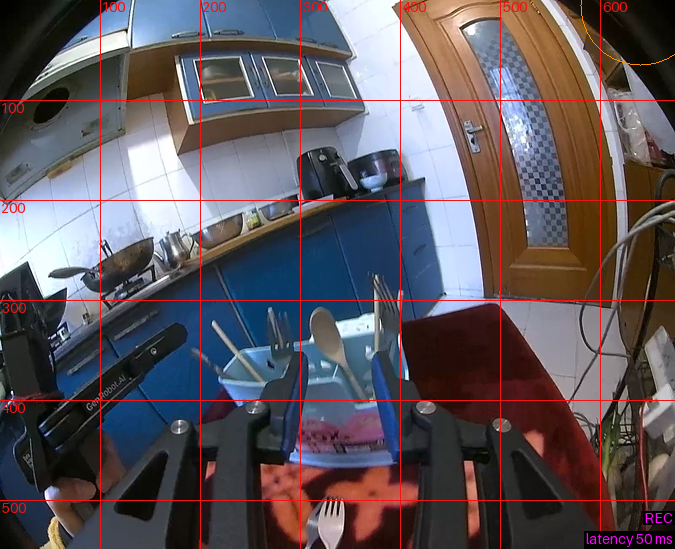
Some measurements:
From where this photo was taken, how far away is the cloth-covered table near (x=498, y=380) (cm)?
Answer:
28.5cm or so.
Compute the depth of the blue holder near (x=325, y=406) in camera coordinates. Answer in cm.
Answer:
The camera is 21.2cm from the blue holder near (x=325, y=406).
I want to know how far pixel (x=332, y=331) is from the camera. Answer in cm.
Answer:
24.7cm.
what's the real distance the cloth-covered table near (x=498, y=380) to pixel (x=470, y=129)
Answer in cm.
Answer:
approx 132.3cm
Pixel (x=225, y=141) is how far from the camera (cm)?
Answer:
Roughly 109.8cm from the viewpoint.
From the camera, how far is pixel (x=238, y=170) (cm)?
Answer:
117.6cm.
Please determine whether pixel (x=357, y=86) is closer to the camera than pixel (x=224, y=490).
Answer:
No
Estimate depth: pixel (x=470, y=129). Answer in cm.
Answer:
Close to 103.4cm.
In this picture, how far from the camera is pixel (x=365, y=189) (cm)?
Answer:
I'd estimate 123.5cm.
